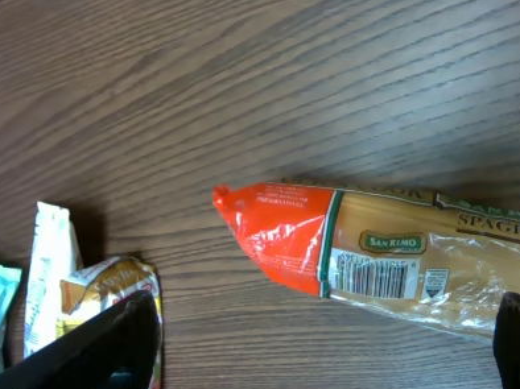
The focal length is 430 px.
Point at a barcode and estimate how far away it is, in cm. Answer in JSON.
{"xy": [379, 278], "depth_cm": 21.0}
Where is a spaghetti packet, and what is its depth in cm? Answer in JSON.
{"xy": [412, 253], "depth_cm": 20.4}
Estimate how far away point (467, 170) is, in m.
0.245
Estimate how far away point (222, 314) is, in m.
0.300
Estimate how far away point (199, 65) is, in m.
0.291
